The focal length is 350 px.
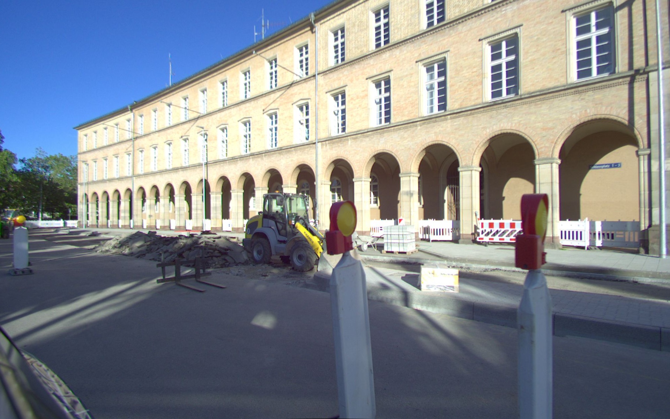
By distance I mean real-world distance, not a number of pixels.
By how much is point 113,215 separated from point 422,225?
3997 cm

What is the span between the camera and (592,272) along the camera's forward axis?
9145mm

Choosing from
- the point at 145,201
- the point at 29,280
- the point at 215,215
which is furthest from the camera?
the point at 145,201

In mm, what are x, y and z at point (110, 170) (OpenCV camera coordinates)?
(-26943, -4549, 42790)

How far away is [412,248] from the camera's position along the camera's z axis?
1347 centimetres

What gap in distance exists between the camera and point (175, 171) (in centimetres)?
3358

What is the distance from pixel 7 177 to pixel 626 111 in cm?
6953

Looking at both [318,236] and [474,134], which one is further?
[474,134]

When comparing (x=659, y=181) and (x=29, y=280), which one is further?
(x=659, y=181)

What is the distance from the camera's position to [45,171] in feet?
212

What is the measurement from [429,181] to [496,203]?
3.83 meters

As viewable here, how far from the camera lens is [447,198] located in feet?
64.7

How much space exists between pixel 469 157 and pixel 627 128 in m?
6.04

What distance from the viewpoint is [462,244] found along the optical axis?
15.4 m

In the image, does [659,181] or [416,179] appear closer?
[659,181]

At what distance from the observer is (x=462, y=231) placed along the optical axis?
19272 millimetres

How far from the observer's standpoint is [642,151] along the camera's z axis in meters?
11.4

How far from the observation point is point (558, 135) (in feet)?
43.0

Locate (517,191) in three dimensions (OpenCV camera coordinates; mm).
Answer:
(9122, -780, 16947)

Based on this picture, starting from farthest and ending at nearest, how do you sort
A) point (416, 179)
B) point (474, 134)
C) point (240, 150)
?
point (240, 150)
point (416, 179)
point (474, 134)

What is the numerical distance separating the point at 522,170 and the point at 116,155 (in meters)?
43.3

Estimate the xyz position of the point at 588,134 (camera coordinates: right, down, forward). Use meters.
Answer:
(11.15, -3.07, 14.98)

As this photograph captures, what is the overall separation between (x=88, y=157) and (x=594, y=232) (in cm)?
5459
